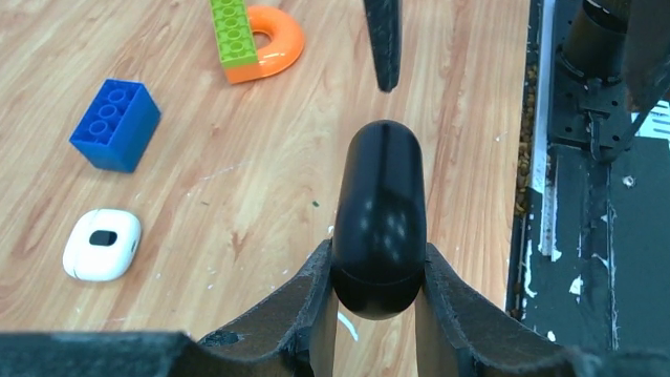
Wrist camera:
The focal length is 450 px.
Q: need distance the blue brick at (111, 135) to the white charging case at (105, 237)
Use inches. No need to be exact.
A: 3
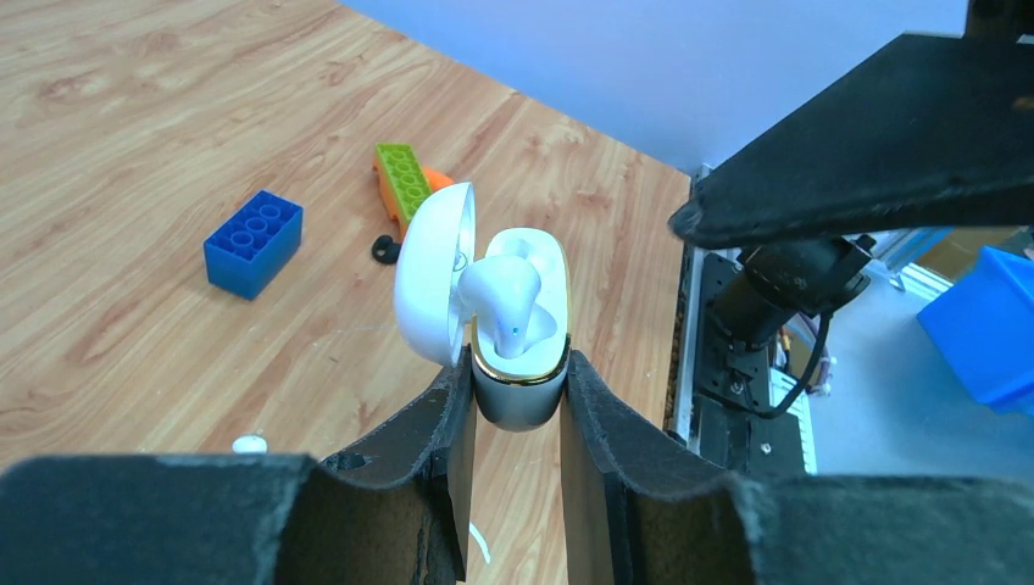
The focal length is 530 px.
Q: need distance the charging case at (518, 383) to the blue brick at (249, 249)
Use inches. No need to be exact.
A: 12
